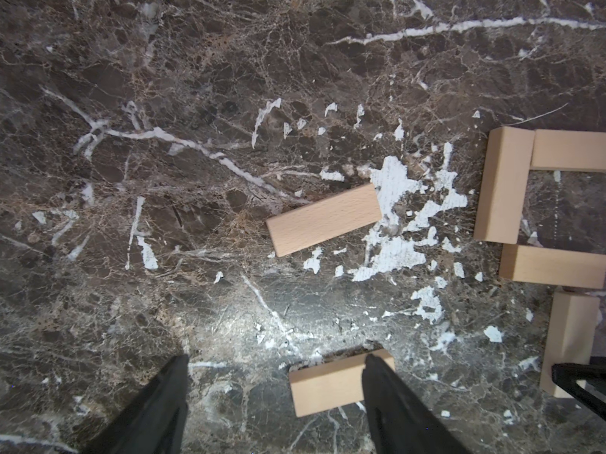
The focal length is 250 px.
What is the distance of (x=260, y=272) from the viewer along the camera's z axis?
0.210 m

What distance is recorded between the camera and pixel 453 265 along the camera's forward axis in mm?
244

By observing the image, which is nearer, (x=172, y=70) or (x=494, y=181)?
(x=172, y=70)

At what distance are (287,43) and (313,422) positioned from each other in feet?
0.990

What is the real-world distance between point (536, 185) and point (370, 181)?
157 mm

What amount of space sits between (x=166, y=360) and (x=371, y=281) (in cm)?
18.5

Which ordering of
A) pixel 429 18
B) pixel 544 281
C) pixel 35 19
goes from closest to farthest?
pixel 35 19, pixel 429 18, pixel 544 281

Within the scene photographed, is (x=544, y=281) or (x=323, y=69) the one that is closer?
(x=323, y=69)

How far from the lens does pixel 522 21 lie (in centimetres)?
23.9

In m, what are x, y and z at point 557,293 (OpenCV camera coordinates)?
(0.236, 0.058, 0.265)

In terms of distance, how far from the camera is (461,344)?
9.90 inches

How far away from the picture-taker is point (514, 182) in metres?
0.233

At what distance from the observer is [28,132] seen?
0.551 ft

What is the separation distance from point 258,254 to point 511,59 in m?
0.268

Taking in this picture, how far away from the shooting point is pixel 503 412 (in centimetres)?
26.5

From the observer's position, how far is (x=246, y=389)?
0.215 metres

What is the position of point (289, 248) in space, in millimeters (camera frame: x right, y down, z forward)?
(-12, 16, 199)

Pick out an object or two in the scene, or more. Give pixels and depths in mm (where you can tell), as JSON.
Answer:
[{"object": "tilted loose plank", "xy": [325, 220], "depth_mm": 203}, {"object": "upright plank", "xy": [504, 185], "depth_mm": 231}, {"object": "top plank", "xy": [579, 151]}]
